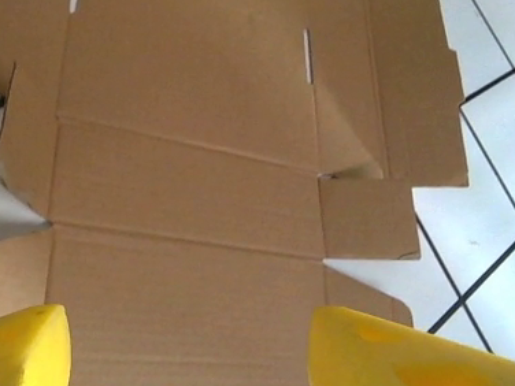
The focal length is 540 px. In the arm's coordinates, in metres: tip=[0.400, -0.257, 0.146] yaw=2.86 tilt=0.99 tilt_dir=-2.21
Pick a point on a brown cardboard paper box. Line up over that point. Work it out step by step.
Brown cardboard paper box: pixel (171, 2)
Spot straight below the gripper: (14, 360)
Error right in the picture ~ 0.059 m
Error up in the picture ~ 0.184 m
Picture right, in the arm's axes = (cos(yaw), sin(yaw)) = (cos(2.86), sin(2.86)) = (-0.961, 0.278)
Picture up, in the arm's axes = (-sin(yaw), cos(yaw)) = (-0.278, -0.961)
Move = error right * picture right + error up * picture up = 0.059 * (-0.961, 0.278) + 0.184 * (-0.278, -0.961) = (-0.108, -0.160) m
New position = tip + move = (0.400, -0.257) + (-0.108, -0.160) = (0.292, -0.417) m
Distance to move = sqrt((-0.108)**2 + (-0.160)**2) = 0.193 m
Lined up before moving (within 0.02 m)? 0.193 >= 0.02, so no
